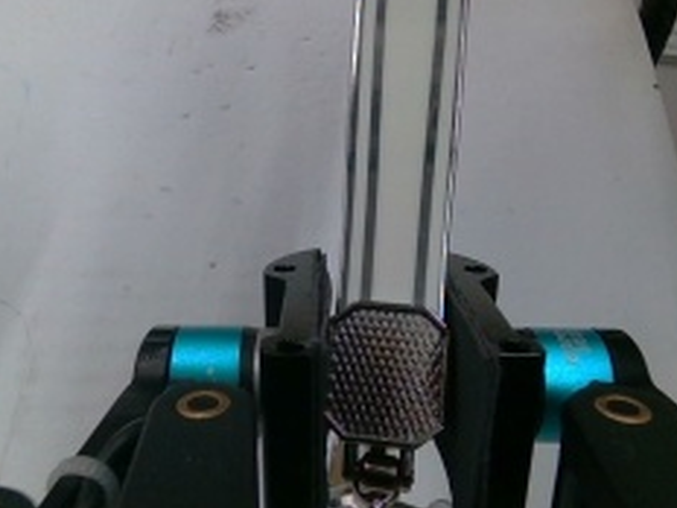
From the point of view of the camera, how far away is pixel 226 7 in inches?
13.17

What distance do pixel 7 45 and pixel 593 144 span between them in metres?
0.292

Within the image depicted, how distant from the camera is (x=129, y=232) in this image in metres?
0.265

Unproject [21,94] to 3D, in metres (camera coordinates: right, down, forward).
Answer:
(-0.154, -0.077, 0.303)

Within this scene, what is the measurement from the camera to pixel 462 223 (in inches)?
10.60

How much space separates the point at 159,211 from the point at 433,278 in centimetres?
20.4

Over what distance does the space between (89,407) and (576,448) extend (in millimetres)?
200

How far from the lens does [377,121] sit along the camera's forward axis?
0.286ft

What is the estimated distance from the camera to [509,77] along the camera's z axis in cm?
31.2

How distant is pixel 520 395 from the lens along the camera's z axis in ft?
0.250

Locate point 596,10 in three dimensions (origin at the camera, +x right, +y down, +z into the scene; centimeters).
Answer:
(13.4, -12.6, 33.7)

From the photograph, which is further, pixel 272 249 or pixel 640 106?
pixel 640 106

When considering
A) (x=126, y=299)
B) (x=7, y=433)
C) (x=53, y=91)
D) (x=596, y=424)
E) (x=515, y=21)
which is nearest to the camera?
(x=596, y=424)

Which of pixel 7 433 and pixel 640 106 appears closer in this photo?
pixel 7 433

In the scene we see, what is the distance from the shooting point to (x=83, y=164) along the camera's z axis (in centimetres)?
28.2

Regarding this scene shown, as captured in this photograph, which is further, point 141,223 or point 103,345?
point 141,223

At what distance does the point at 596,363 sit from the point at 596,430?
0.64 inches

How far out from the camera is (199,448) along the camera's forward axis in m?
0.062

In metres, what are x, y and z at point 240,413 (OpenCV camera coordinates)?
(-0.011, 0.017, 0.068)

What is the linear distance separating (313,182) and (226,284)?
0.061 meters

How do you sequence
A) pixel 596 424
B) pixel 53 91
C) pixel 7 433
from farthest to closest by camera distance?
1. pixel 53 91
2. pixel 7 433
3. pixel 596 424

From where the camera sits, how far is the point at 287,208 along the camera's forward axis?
27.1 cm

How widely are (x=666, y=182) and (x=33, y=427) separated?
10.88 inches
